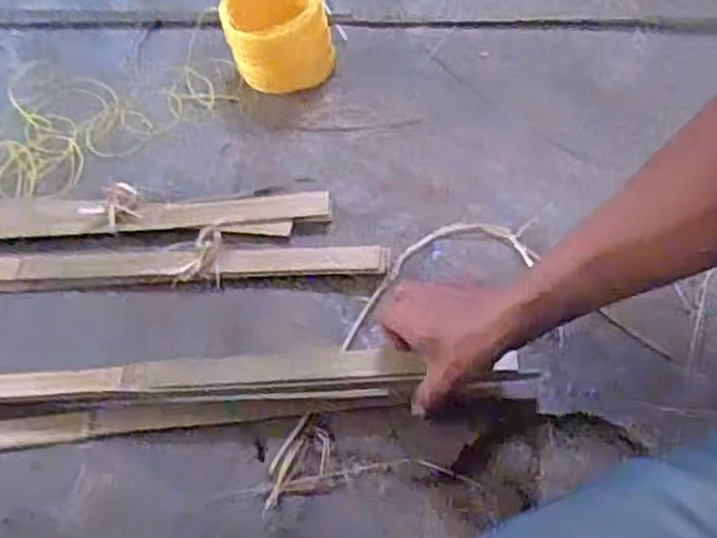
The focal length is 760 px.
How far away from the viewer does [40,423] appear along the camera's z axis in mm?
594

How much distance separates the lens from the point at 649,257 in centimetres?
40.0

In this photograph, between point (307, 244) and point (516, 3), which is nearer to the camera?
point (307, 244)

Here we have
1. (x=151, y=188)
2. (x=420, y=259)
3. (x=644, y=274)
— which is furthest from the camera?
(x=151, y=188)

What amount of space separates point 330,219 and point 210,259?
0.351ft

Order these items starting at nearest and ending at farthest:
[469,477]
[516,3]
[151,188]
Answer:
[469,477] < [151,188] < [516,3]

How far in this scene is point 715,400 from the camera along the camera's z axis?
0.538m

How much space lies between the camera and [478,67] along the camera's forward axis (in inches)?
29.34

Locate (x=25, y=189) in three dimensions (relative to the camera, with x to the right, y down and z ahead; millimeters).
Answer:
(-312, -74, 739)

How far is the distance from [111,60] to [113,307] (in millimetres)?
311

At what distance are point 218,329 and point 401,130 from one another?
0.257 meters

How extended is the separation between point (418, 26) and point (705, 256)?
48.6cm

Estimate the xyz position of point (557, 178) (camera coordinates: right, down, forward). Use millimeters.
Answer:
(179, -81, 669)

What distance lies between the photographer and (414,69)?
759 millimetres

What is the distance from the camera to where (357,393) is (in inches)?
22.70

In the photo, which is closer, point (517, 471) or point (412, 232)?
point (517, 471)

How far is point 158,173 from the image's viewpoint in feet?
2.372

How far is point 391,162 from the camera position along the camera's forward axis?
703 millimetres

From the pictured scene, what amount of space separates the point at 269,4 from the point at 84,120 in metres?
0.219

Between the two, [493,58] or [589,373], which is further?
[493,58]

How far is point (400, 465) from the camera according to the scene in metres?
0.538

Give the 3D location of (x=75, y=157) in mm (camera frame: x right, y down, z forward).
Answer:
(-267, -105, 742)

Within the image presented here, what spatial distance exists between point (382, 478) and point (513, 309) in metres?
0.173
